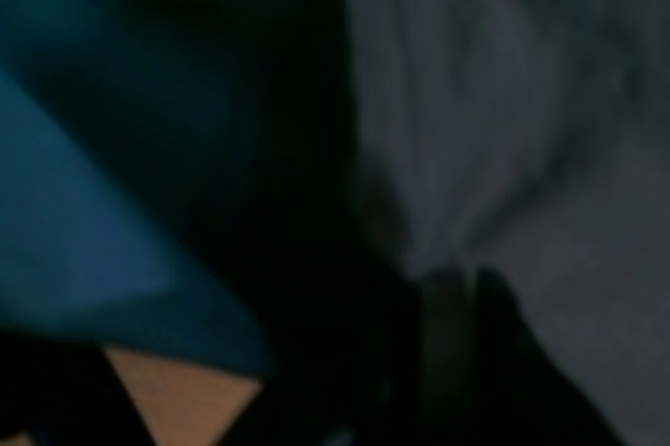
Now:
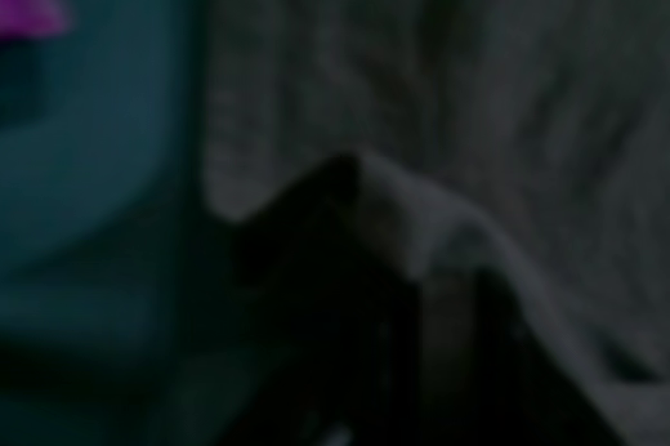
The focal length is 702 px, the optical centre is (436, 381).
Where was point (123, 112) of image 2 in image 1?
out of view
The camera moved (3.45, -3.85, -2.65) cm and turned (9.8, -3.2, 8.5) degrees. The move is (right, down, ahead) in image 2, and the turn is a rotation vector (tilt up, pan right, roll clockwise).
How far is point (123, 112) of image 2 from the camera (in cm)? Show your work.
In image 1: out of view, so can't triangulate
Estimated depth ~ 16.5 cm
